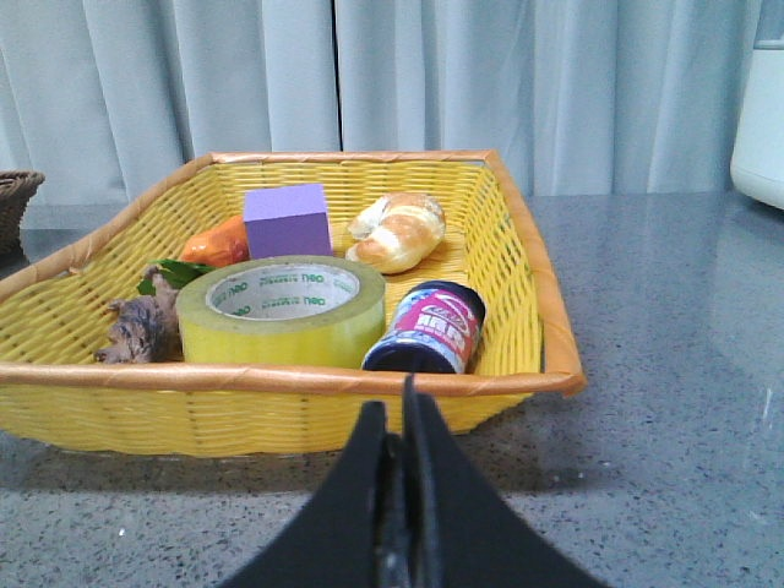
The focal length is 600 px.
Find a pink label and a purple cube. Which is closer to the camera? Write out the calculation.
Pink label: pixel (429, 328), depth ≈ 28.4 cm
Purple cube: pixel (288, 219), depth ≈ 43.7 cm
Compare the depths: 28.4 < 43.7
Closer to the camera: pink label
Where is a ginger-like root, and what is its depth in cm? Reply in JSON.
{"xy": [139, 328], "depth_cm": 33.3}
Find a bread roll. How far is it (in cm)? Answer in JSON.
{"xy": [395, 232], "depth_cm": 45.6}
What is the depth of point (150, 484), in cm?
26.8
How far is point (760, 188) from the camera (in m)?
0.62
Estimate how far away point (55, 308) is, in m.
0.35
